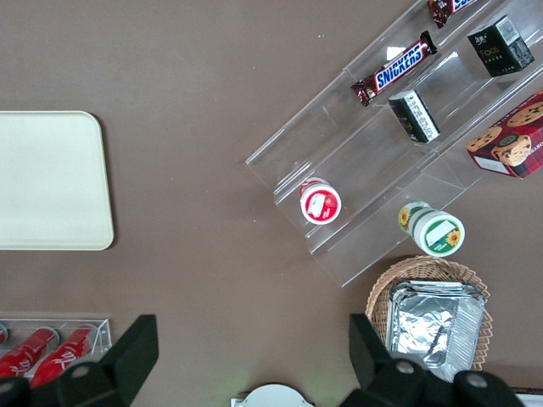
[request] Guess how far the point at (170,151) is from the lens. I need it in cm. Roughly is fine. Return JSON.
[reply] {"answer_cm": 59}
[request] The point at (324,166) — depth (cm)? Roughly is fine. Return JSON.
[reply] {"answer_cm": 59}
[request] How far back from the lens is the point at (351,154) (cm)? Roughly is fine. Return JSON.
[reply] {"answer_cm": 58}
